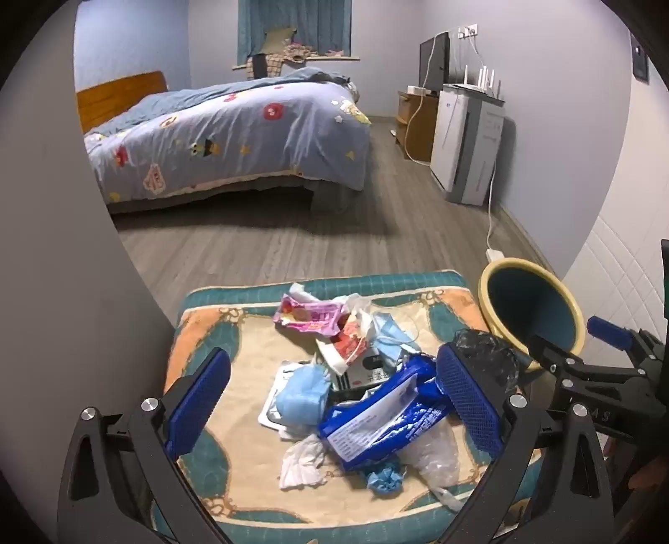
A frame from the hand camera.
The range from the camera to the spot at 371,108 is 274.8 cm.
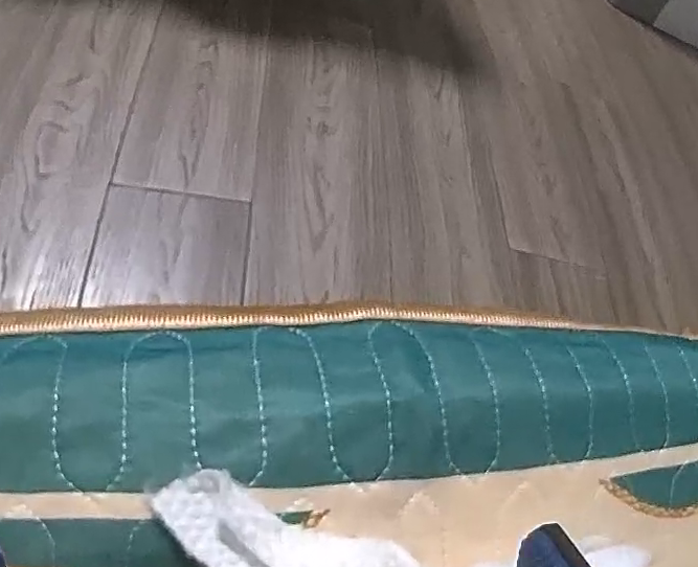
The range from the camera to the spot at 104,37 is 57.7 cm.
